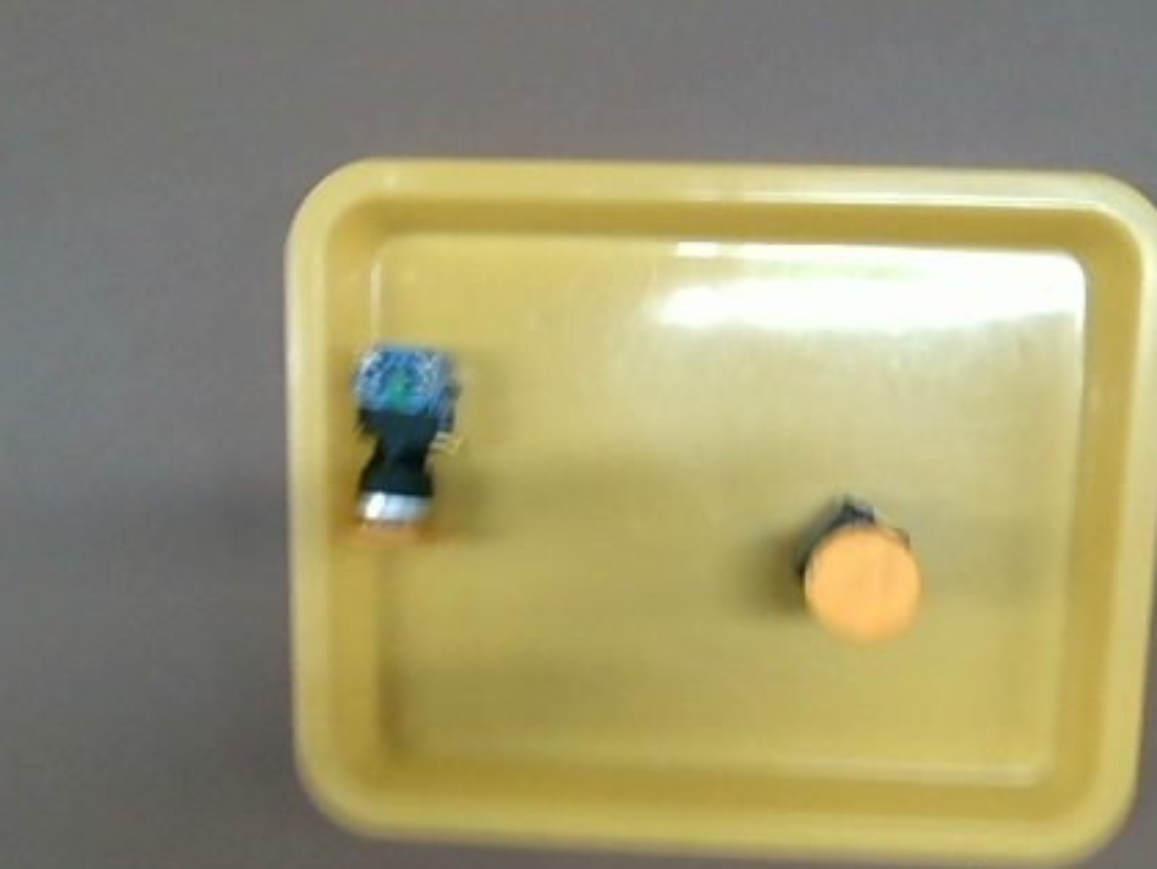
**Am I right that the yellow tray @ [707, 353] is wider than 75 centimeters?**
Nope.

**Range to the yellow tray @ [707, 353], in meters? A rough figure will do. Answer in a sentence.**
The distance between the lens and the yellow tray @ [707, 353] is 0.43 meters.

